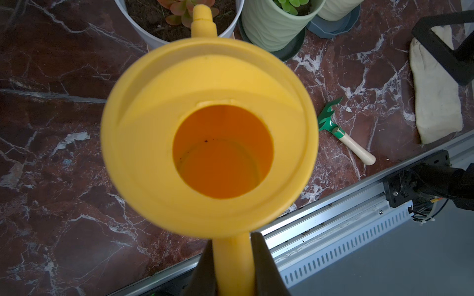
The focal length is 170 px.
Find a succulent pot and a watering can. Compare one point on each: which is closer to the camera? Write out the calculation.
Succulent pot: pixel (272, 27), depth ≈ 23.8 cm
Watering can: pixel (226, 101), depth ≈ 6.6 cm
Compare the depths: 6.6 < 23.8
Closer: watering can
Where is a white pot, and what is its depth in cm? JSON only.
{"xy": [153, 41], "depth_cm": 16.0}
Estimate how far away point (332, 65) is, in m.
0.341
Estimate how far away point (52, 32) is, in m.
0.236
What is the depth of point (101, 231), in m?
0.260
